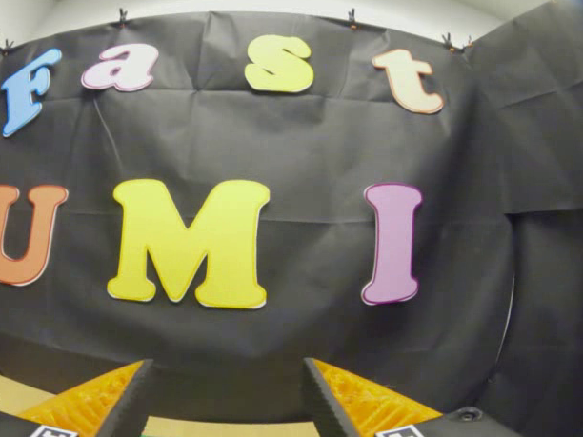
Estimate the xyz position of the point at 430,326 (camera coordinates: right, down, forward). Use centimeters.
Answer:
(35.8, 28.7, 65.9)

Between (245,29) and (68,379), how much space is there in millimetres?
1280

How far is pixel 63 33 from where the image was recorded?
0.736m

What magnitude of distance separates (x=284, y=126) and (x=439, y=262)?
544 millimetres

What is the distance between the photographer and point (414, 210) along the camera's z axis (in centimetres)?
71.1

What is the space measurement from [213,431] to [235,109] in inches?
35.22

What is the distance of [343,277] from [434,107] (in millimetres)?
655

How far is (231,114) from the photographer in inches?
28.97

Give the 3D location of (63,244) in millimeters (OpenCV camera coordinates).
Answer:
(-508, 63, 546)

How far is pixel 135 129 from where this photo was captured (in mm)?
661

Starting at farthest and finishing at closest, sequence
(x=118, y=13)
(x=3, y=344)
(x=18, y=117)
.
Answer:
1. (x=118, y=13)
2. (x=18, y=117)
3. (x=3, y=344)

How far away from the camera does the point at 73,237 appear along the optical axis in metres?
0.557

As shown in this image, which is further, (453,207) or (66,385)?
(453,207)

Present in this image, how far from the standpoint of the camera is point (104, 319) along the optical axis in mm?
529

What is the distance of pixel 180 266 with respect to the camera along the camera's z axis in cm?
59.7

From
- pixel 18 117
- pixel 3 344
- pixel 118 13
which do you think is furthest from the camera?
pixel 118 13

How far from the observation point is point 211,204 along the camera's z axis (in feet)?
2.128

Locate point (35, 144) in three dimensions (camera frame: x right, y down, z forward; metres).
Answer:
(-0.688, -0.253, 0.602)

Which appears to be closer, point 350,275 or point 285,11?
point 350,275

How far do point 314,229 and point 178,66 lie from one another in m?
0.664

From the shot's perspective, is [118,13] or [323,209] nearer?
[323,209]

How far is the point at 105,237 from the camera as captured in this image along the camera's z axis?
1.897ft

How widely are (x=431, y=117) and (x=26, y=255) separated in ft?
3.832
